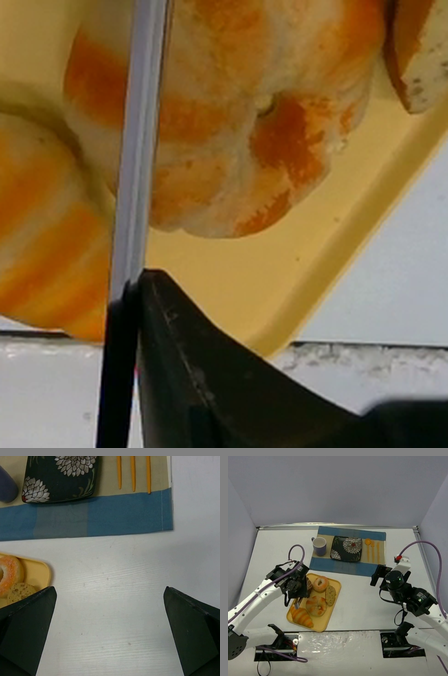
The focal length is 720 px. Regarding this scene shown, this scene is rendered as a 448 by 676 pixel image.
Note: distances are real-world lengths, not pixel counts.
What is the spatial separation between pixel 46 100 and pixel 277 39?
0.280ft

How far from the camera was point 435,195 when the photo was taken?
0.319 m

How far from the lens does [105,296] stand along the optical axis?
0.880ft

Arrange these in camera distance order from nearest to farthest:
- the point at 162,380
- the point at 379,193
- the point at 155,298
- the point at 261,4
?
the point at 162,380, the point at 155,298, the point at 261,4, the point at 379,193

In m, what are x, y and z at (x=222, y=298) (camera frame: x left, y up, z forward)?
(0.001, -0.032, 0.320)

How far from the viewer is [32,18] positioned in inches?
9.29

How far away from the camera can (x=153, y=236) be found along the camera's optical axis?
295mm

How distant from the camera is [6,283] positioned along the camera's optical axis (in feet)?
0.785

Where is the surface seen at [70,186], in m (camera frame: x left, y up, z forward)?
(0.053, 0.013, 0.245)

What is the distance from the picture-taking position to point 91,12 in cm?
21.9

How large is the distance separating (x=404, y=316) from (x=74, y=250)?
173 mm

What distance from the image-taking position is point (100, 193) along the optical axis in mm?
264

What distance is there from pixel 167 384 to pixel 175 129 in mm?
140

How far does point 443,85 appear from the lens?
10.52 inches

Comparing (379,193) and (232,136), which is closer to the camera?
(232,136)

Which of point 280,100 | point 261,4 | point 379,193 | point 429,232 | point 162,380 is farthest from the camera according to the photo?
point 429,232

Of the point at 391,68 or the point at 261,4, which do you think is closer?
the point at 261,4

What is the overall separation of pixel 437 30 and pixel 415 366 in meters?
0.189

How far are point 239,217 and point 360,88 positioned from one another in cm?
6.1

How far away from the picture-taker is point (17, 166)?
0.755 feet

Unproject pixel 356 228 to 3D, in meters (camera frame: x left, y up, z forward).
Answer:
(-0.053, -0.002, 0.311)

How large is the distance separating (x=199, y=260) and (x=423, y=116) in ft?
0.339
